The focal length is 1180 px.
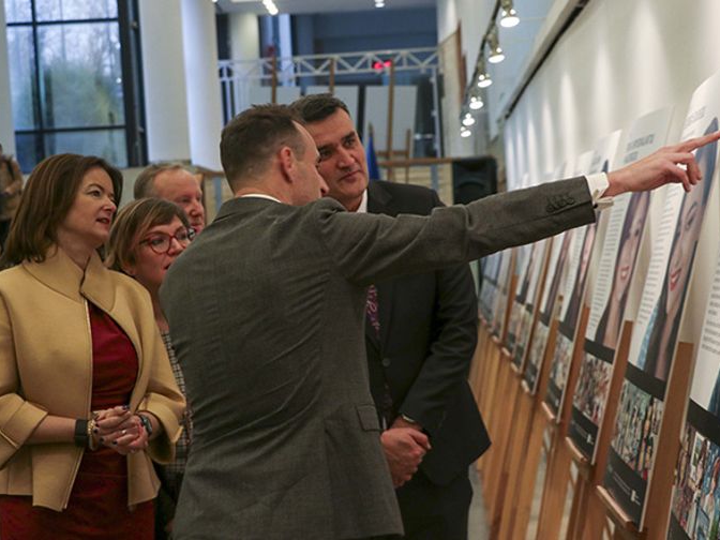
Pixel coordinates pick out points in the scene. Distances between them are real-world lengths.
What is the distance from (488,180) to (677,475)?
15326mm

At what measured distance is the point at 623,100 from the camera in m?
5.54

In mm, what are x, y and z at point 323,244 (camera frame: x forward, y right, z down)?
(2285, -72, -49)

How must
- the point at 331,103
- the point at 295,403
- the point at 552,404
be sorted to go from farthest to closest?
the point at 552,404 → the point at 331,103 → the point at 295,403

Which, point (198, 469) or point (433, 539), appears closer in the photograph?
point (198, 469)

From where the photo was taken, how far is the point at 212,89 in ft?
66.3

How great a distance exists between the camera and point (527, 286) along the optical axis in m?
7.55

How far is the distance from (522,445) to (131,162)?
17.4 meters

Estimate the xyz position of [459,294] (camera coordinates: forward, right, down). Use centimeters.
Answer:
(334, 28, 7)

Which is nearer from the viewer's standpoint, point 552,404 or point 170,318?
point 170,318

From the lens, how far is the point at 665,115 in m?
3.78

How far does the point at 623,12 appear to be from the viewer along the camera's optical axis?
547 cm

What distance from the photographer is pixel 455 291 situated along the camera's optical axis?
3.33 meters

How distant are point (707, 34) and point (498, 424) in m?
3.87

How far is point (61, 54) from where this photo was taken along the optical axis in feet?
72.7

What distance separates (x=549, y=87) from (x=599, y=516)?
5776 mm

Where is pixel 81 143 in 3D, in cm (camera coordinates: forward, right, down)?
(2220, -525, -240)

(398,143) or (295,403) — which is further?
(398,143)

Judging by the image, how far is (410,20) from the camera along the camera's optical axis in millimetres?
31161

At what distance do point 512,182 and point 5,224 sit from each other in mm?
6555

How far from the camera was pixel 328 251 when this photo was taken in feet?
7.48

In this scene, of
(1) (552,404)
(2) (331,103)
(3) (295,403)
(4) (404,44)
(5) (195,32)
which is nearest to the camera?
(3) (295,403)

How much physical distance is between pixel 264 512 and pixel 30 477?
1.09 m
